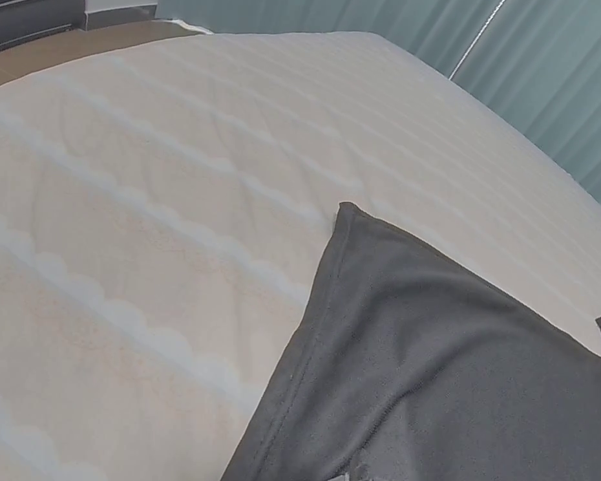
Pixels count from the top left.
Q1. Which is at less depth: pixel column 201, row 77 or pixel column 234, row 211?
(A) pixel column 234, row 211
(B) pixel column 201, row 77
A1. (A)

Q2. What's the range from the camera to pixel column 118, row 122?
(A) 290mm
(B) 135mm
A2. (A)

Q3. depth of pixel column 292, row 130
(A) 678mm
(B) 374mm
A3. (B)

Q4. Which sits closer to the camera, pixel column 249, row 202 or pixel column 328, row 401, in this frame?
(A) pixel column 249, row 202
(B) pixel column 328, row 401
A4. (B)

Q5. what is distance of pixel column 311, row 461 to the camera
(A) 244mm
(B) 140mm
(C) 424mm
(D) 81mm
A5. (B)

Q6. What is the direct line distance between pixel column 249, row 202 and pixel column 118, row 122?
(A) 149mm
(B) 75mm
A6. (A)

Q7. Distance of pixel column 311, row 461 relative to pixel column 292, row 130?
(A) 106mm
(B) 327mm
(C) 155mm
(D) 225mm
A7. (B)

